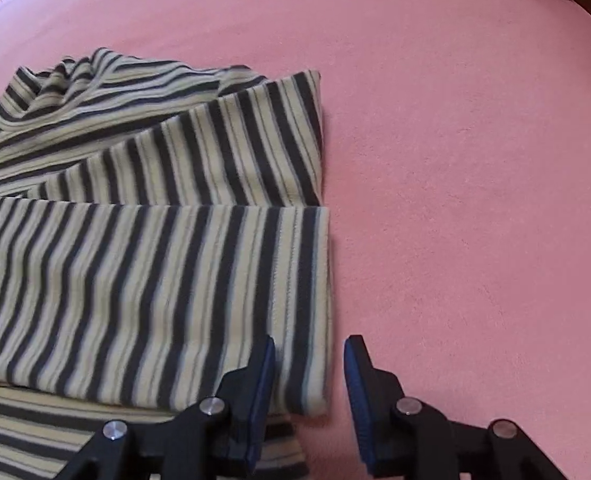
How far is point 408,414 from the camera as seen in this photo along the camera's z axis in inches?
2.60

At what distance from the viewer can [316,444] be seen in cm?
12.7

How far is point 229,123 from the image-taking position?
7.38 inches

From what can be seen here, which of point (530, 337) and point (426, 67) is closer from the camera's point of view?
point (530, 337)

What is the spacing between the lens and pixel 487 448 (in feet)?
0.176

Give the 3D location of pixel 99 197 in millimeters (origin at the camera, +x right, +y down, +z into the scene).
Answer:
(-122, -28, 175)

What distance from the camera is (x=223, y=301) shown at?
146 millimetres

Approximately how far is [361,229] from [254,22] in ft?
0.804

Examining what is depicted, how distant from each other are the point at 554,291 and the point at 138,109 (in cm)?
30.9

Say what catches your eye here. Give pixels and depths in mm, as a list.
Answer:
- pink bed (467, 212): 186 mm
- striped sweater (106, 265): 153 mm

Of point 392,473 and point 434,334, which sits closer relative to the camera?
point 392,473

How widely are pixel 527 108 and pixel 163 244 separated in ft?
1.142

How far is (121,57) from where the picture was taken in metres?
0.221

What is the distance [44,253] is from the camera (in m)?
0.153

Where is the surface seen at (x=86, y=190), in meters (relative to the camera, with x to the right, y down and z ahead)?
(-0.133, -0.033, 0.175)

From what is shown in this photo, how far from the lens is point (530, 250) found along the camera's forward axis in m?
0.178

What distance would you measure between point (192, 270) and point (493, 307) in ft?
0.545

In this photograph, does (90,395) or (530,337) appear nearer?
(90,395)
